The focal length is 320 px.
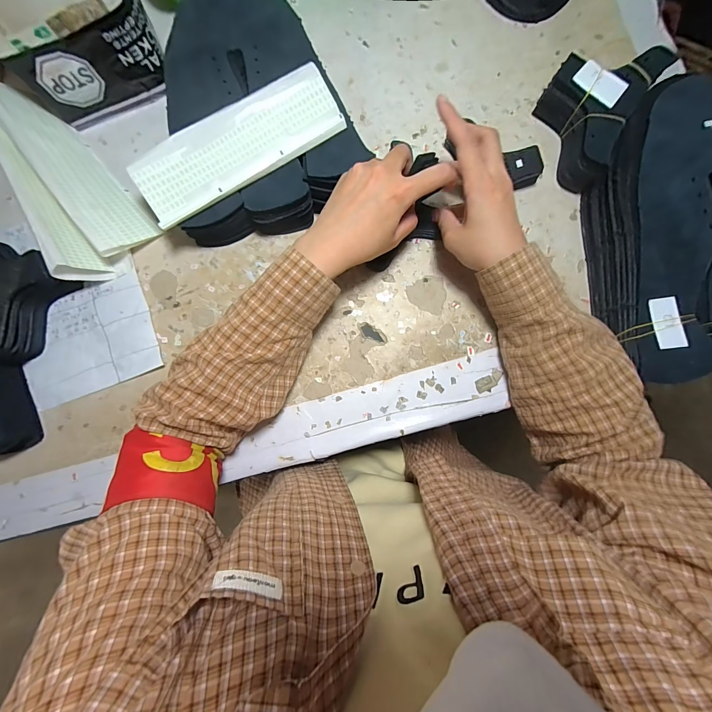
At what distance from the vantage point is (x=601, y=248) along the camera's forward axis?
33.5cm

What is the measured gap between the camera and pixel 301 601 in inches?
7.12

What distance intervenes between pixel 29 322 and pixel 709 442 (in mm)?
1733

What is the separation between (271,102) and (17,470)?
1.526 ft

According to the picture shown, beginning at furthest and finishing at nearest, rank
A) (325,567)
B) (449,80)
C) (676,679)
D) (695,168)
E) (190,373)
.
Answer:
(449,80)
(695,168)
(190,373)
(325,567)
(676,679)

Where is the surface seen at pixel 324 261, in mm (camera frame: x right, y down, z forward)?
(-26, -77, 268)

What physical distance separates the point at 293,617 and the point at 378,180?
303mm

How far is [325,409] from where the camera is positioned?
0.346m

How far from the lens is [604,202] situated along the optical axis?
0.330m

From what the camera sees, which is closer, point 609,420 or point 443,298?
point 609,420

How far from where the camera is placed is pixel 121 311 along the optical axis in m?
0.355

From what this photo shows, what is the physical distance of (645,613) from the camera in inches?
6.59

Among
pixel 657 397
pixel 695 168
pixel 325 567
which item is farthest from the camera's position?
pixel 657 397

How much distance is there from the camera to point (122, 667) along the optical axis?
0.506 feet

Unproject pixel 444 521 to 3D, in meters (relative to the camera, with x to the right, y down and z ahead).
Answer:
(0.062, 0.116, 0.226)

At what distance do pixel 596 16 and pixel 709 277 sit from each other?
0.340 meters

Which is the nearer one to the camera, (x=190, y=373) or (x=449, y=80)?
(x=190, y=373)

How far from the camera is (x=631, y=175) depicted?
1.011ft

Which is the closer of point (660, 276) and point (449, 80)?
point (660, 276)

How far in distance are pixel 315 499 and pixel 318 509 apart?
0.043 feet

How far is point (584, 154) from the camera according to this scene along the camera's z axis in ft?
1.042

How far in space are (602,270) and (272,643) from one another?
41.5cm

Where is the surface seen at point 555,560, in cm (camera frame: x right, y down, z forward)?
(12.3, 12.6, 19.7)
